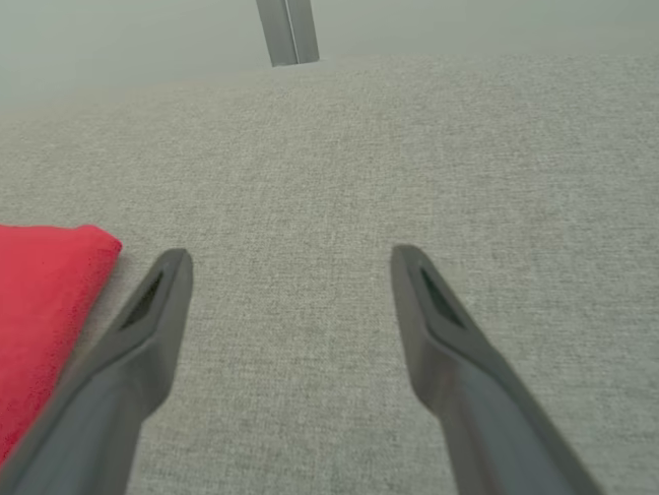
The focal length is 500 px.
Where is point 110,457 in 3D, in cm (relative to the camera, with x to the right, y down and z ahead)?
(-3.0, 2.9, 6.7)

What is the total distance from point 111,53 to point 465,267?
728mm

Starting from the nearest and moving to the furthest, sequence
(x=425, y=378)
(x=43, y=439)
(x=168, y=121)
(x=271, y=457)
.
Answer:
(x=43, y=439), (x=425, y=378), (x=271, y=457), (x=168, y=121)

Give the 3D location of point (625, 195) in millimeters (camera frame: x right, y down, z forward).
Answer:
(122, -22, 219)

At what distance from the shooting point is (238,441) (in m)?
0.17

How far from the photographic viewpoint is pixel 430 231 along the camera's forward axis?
0.22m

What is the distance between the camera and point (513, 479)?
67 millimetres

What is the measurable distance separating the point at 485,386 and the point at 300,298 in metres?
0.13

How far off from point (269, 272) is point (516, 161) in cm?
12.8

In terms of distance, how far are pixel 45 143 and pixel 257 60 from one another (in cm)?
43.1

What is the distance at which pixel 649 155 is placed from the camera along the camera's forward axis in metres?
0.24

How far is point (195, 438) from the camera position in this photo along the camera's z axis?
6.70 inches

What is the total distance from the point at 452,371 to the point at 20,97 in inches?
37.68

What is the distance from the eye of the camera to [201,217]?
251 millimetres

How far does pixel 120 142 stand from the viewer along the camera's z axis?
33.0cm

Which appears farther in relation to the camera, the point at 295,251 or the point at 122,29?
the point at 122,29

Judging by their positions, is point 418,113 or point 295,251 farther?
point 418,113

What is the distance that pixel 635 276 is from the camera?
19.0 cm

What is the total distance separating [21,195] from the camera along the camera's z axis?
29.9cm

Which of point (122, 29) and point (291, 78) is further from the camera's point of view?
point (122, 29)

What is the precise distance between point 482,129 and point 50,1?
2.333 feet

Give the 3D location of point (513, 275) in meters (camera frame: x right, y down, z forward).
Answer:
(0.068, 0.011, 0.197)

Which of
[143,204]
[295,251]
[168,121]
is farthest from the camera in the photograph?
[168,121]
